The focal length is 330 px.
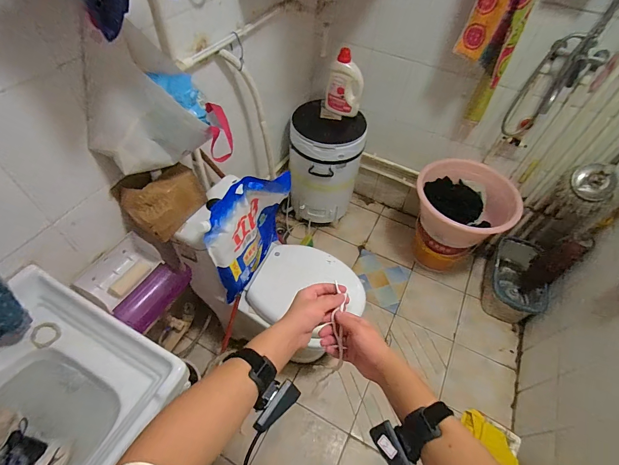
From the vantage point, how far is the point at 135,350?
72.5cm

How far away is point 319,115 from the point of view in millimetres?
1567

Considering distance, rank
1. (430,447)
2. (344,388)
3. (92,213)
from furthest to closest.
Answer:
(344,388), (92,213), (430,447)

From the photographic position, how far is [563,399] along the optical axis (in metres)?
1.17

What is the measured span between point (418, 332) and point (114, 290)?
1306 millimetres

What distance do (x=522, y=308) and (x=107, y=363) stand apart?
165.6cm

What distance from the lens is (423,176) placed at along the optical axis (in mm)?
1487

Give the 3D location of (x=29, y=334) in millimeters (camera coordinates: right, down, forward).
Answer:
(-611, 222, 712)

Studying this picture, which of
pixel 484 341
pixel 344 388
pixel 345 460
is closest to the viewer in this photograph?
pixel 345 460

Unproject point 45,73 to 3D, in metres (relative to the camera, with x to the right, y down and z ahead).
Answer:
(-0.534, -0.322, 0.659)

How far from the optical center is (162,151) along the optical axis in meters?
0.84

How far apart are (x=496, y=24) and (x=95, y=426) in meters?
1.53

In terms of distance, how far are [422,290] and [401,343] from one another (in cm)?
31.1

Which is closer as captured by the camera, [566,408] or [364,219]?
[566,408]

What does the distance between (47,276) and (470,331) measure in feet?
5.39

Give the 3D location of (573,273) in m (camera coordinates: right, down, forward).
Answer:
(1.093, 0.171, 1.350)

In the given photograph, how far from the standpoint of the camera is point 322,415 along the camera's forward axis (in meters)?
1.31

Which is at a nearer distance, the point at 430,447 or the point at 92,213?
the point at 430,447

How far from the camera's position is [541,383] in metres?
1.29

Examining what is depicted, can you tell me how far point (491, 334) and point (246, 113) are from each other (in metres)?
1.48

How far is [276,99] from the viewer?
4.925 ft

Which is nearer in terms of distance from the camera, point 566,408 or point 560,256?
point 566,408

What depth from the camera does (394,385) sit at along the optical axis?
451 millimetres
